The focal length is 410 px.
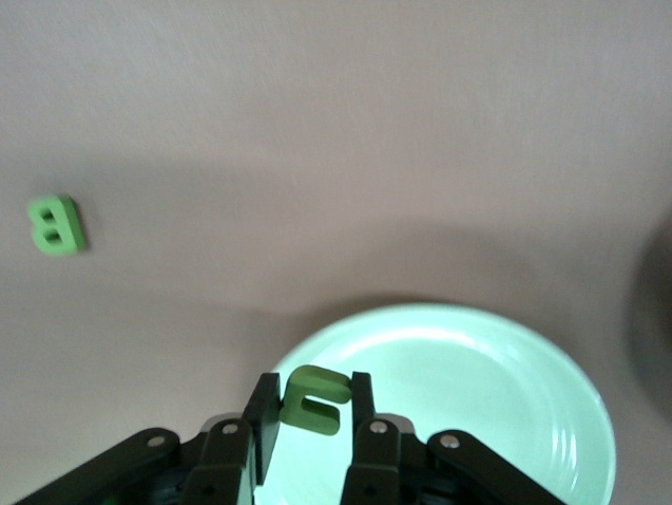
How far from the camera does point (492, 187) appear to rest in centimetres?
20.4

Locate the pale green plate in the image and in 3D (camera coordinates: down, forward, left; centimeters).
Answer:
(505, 391), at (7.8, 22.6, -9.5)

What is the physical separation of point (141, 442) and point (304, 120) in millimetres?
155

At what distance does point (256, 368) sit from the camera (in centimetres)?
24.5

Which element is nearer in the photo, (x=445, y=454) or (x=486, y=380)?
(x=445, y=454)

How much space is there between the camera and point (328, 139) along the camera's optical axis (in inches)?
8.11

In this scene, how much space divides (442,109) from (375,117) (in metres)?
0.033

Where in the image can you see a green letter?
(309, 417)

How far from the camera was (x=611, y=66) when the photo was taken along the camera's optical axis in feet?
0.604

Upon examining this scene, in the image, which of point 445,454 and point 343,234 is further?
point 343,234

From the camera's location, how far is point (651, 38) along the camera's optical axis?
0.590 ft

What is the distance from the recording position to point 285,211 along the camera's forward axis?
0.218 metres

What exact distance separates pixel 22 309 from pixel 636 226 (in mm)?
350

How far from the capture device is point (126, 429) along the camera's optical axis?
26.7 cm

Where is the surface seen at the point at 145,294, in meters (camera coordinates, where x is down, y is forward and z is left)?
(0.024, 0.240, 0.112)

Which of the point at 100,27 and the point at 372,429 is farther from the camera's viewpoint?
the point at 100,27

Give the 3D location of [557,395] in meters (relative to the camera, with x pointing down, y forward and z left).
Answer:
(0.076, 0.214, -0.118)

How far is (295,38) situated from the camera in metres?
0.195

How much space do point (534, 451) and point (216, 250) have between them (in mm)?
216
